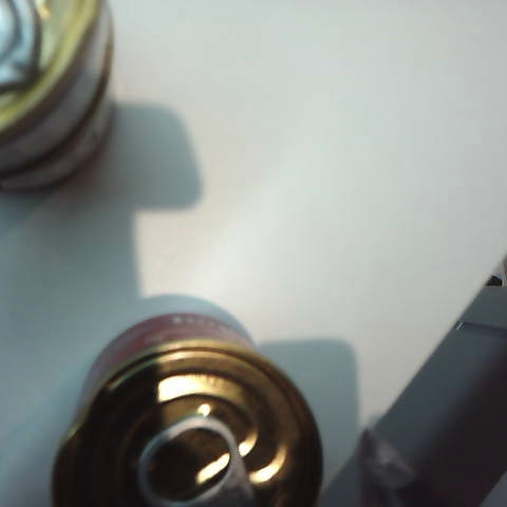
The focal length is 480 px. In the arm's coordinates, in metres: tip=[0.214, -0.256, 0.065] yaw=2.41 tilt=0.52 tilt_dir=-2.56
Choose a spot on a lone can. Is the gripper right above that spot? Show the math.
Lone can: at (190, 428)
Spot straight below the gripper: (173, 444)
Error right in the picture ≈ 0.003 m
Error up in the picture ≈ 0.003 m
Picture right, in the arm's axes = (cos(yaw), sin(yaw)) = (cos(2.41), sin(2.41)) = (-0.744, 0.668)
Picture up, in the arm's axes = (-sin(yaw), cos(yaw)) = (-0.668, -0.744)
Move = error right × picture right + error up × picture up = 0.003 × (-0.744, 0.668) + 0.003 × (-0.668, -0.744) = (-0.004, 0.000) m
Target = tip + move = (0.214, -0.256) + (-0.004, 0.000) = (0.210, -0.256) m
Distance to move = √((-0.004)² + 0.000²) = 0.004 m
Lined up (within 0.02 m)? 0.004 < 0.02, so yes
